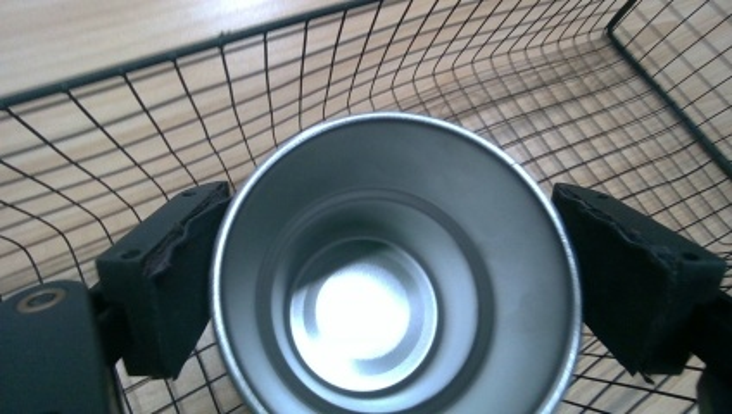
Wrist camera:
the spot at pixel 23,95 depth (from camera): 0.09 m.
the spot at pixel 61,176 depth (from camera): 0.17 m.
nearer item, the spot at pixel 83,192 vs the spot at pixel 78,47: The spot at pixel 83,192.
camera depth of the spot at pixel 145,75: 0.19 m.
